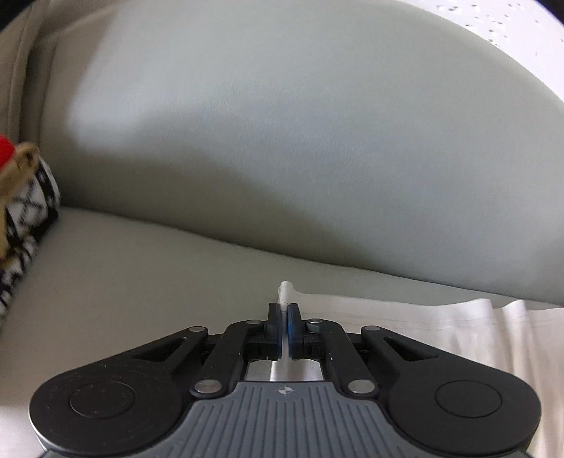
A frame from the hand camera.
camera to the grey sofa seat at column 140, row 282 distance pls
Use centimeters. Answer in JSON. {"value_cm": 17.2}
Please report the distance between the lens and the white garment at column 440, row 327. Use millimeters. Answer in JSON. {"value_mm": 163}
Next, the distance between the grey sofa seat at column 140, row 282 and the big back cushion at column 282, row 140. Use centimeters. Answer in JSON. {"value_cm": 15.7}
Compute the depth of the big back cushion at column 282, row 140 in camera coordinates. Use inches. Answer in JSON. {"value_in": 7.9}
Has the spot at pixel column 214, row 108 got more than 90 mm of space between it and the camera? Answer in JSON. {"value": true}
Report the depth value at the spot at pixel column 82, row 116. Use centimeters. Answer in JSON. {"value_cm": 20.6}
